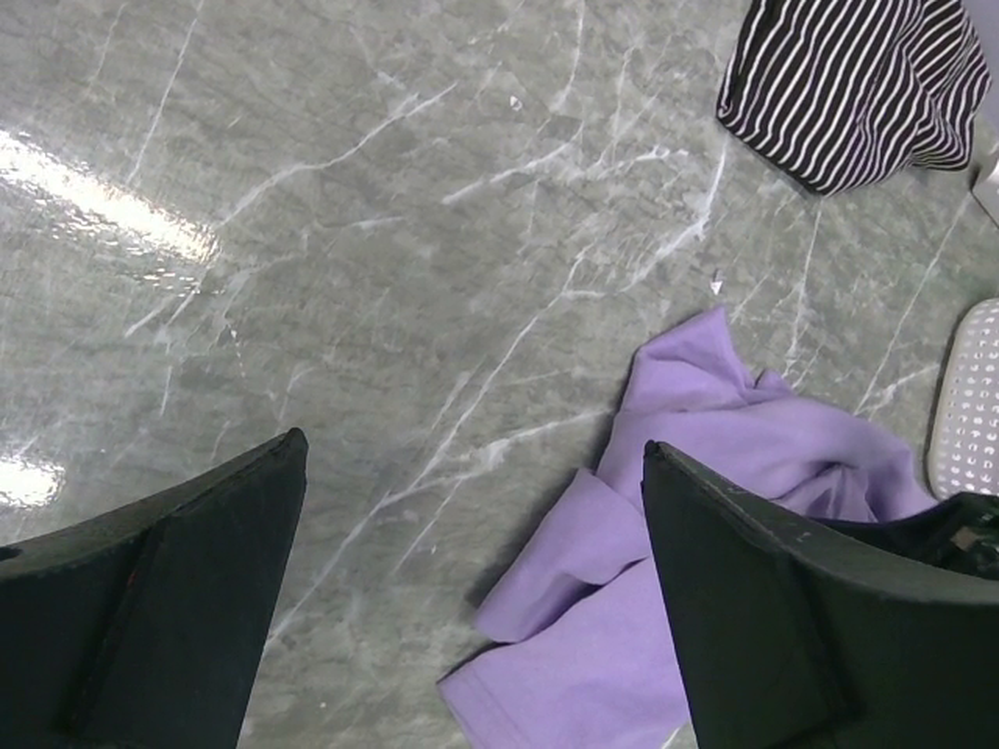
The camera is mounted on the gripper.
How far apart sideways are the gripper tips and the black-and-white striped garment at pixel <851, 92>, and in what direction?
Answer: right 23.9 cm
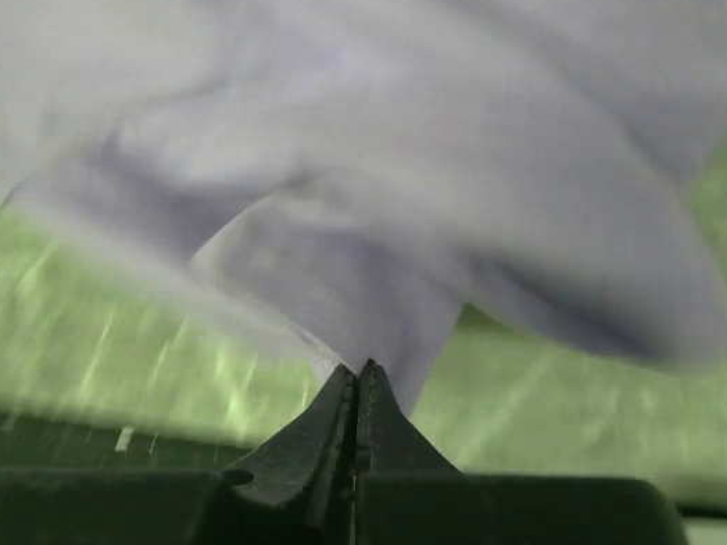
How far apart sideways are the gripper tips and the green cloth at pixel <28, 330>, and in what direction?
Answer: left 13.8 cm
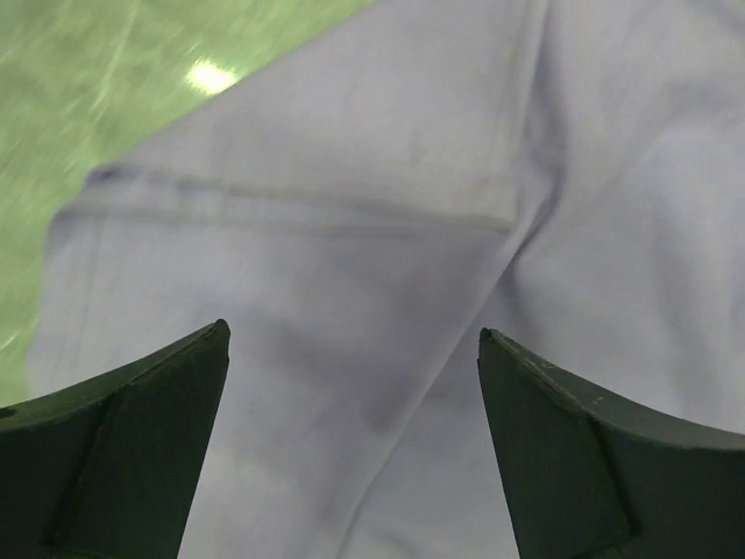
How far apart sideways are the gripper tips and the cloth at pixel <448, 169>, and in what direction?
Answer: right 3.9 cm
